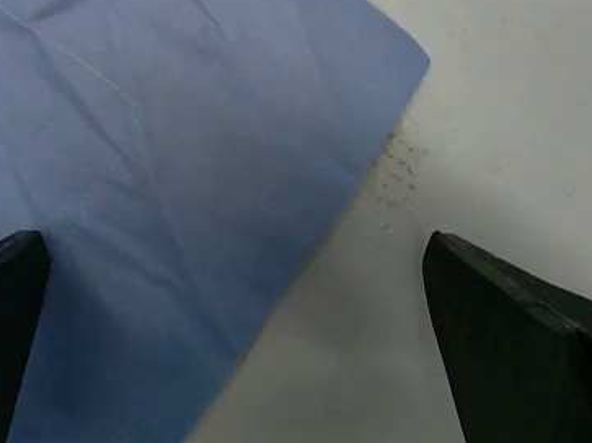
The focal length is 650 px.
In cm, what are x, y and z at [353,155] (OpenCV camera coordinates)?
(1.3, -1.6, 15.3)

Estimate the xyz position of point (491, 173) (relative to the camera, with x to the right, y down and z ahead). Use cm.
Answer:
(4.6, -1.2, 15.6)

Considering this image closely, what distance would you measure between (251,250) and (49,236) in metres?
0.05

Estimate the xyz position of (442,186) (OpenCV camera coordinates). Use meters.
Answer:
(0.034, -0.009, 0.156)

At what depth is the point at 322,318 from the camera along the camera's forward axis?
15.6 cm

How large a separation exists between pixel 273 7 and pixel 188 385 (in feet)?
0.30

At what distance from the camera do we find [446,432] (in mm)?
161

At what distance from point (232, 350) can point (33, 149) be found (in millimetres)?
67

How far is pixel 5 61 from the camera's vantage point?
14.3cm

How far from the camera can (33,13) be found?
143 millimetres

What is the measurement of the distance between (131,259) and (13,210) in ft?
0.10

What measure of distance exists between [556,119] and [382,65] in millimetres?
43

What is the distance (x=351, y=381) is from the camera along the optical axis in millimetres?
158

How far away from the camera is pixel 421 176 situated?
155mm

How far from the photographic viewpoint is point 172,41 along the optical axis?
0.15 metres

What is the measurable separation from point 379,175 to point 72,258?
7.5cm

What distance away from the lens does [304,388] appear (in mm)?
158

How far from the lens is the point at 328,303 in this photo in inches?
6.14
